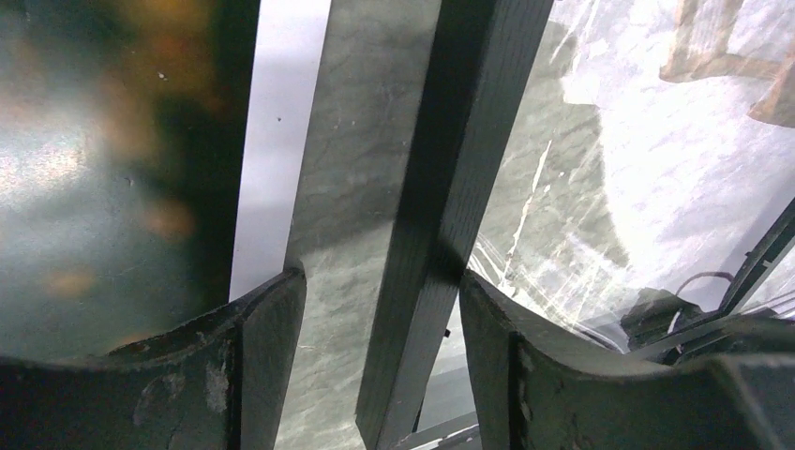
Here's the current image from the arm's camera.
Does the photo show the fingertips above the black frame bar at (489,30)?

No.

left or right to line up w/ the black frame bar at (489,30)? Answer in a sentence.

Horizontally, the black frame bar at (489,30) is offset from the gripper to the right.

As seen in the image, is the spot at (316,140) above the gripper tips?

Yes.

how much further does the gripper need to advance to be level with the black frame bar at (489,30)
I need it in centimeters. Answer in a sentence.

For the fingertips to be even with the black frame bar at (489,30), the arm must advance 2.7 centimeters.

